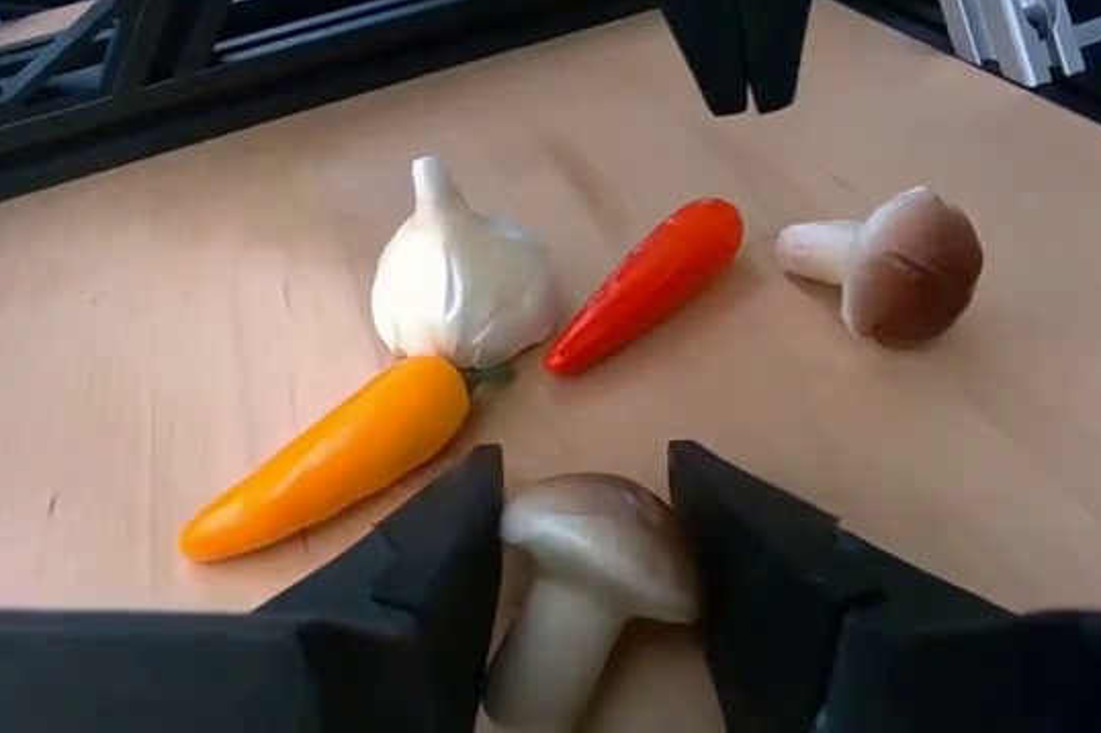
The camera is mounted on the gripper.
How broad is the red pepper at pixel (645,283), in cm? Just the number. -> 1.5
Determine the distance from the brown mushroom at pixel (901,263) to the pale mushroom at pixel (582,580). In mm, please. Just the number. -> 77
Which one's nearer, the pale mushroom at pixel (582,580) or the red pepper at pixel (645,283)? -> pale mushroom
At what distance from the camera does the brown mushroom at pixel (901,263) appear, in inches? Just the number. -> 4.4
